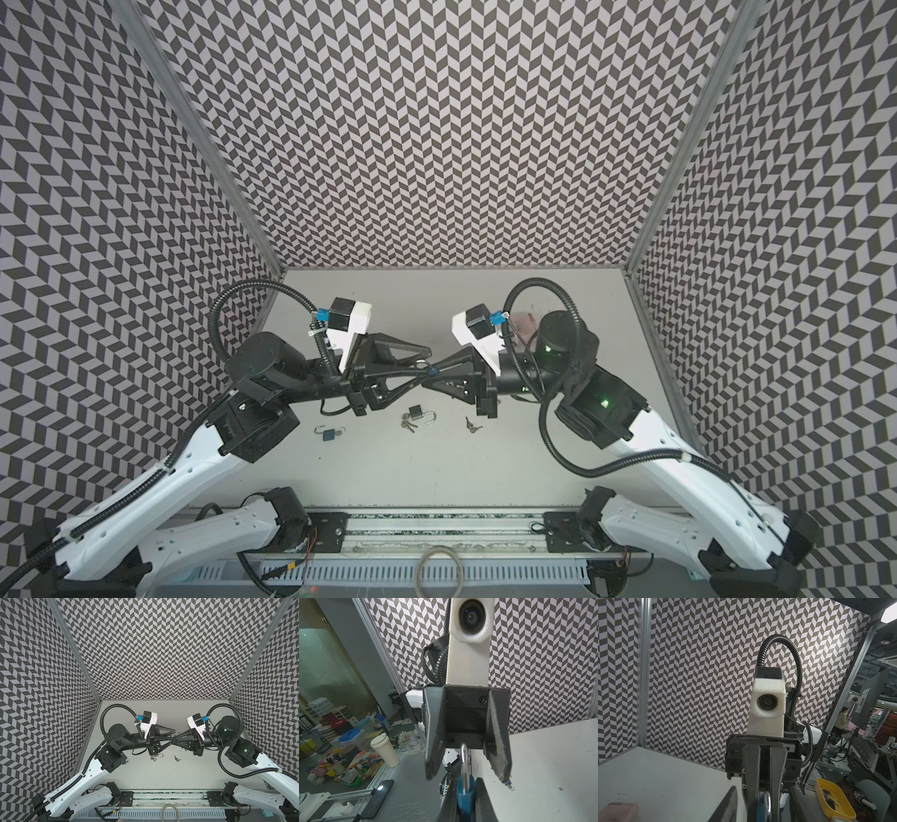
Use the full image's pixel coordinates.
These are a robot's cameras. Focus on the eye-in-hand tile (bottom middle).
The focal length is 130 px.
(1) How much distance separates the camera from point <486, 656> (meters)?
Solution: Around 0.118 m.
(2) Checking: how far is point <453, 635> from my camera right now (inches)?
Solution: The depth is 4.2 in.
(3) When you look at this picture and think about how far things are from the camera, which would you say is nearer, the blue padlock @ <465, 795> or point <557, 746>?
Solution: Going with the blue padlock @ <465, 795>.
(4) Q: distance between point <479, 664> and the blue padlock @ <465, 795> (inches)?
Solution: Somewhere around 4.0 in.
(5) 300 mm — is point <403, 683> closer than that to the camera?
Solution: No.
